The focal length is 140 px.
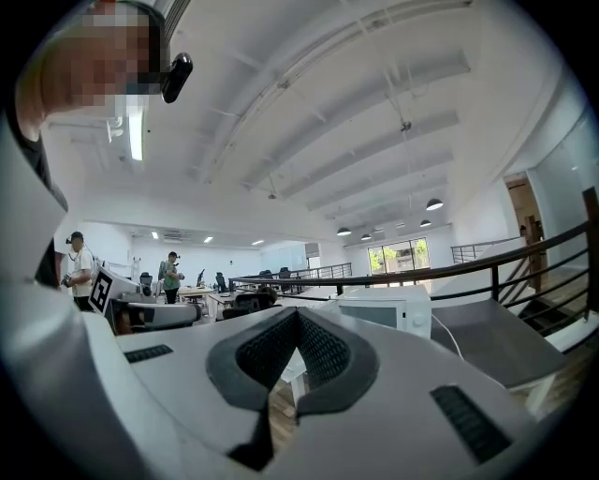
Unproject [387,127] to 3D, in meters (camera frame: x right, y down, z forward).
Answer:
(1.931, -2.424, 2.291)

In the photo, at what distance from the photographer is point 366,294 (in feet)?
2.245

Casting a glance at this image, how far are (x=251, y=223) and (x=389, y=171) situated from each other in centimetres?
457.4

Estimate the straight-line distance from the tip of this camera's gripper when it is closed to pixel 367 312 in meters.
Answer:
0.673

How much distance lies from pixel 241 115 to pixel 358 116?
84.96 inches

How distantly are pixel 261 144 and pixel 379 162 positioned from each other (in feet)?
10.467

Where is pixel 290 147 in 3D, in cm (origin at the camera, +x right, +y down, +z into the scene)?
(-19.0, -205.9, 287.6)

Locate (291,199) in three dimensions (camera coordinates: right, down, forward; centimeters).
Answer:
(-27.5, -145.0, 508.3)

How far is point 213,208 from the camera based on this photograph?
133.28 inches

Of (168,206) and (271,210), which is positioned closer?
(168,206)

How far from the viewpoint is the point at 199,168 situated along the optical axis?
2698 millimetres

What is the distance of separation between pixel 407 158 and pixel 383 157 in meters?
0.761

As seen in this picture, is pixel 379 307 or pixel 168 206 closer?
pixel 379 307

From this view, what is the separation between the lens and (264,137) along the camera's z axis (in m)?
2.513

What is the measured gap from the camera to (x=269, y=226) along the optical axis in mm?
4389

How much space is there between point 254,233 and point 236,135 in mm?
2651

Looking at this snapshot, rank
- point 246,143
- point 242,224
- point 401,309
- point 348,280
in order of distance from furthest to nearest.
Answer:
point 242,224
point 246,143
point 348,280
point 401,309

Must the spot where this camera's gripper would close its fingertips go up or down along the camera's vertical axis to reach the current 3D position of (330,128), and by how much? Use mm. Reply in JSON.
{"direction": "up", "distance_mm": 2121}

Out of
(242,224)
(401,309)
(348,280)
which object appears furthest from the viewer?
(242,224)

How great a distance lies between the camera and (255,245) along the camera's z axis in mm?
5463

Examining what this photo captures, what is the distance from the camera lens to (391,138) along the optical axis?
2584 mm

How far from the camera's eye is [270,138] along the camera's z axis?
101.26 inches

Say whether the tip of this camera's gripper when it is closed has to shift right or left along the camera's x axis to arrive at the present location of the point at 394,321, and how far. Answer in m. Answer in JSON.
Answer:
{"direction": "right", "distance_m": 0.429}

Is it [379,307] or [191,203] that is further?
[191,203]

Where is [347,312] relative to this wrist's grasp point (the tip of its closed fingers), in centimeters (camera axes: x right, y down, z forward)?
(26.3, 33.6, 56.7)

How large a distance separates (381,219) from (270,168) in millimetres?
5209

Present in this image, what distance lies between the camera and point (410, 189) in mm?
4181
